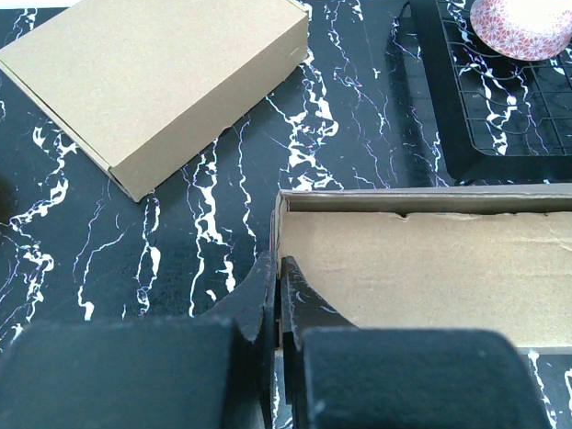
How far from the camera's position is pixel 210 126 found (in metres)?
0.36

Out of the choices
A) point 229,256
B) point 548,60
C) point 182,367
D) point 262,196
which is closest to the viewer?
point 182,367

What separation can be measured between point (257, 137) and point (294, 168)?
2.14 inches

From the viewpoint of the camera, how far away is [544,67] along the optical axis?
0.43 metres

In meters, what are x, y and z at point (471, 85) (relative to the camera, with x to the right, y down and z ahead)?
(0.218, -0.152, 0.421)

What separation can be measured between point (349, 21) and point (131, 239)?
1.216 feet

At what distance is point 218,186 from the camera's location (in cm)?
36.4

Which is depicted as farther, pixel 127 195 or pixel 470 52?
pixel 470 52

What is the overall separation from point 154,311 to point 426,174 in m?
0.30

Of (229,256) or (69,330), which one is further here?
(229,256)

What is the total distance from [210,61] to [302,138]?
0.12m

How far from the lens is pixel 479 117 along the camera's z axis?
1.325ft

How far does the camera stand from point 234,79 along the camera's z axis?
349 millimetres

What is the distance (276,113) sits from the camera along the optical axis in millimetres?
399

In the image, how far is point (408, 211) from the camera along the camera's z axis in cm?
17.7

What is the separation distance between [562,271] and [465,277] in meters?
0.04

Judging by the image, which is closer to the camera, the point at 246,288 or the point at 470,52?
the point at 246,288

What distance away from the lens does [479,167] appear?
12.90 inches

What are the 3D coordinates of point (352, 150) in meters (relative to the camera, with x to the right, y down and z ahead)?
(0.071, -0.069, 0.384)

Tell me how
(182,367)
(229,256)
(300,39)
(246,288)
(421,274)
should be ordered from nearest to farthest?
(182,367), (246,288), (421,274), (229,256), (300,39)

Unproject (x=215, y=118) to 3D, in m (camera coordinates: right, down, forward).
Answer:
(-0.071, -0.097, 0.363)

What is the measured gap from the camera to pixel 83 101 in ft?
1.06

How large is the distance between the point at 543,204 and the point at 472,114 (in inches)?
10.57
